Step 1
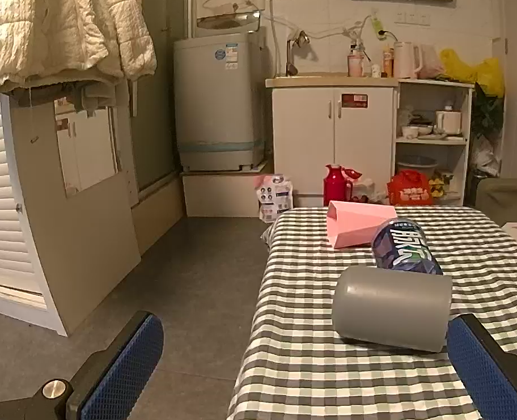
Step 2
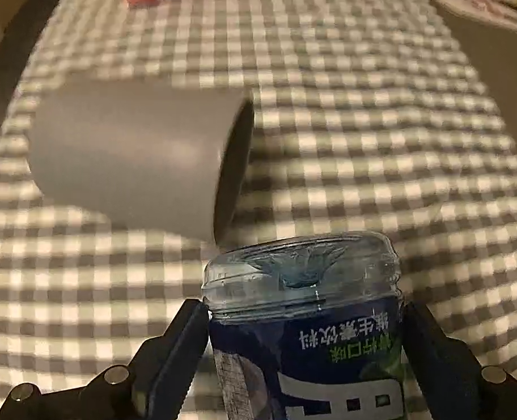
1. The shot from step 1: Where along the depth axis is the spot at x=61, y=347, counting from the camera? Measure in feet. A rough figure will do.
Maybe 3 ft.
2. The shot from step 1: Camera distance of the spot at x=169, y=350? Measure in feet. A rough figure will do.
It's roughly 3 ft from the lens.
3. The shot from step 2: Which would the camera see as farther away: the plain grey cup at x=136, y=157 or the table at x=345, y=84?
It's the table.
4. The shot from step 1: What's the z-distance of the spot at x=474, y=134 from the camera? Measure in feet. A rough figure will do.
That's 6 ft.
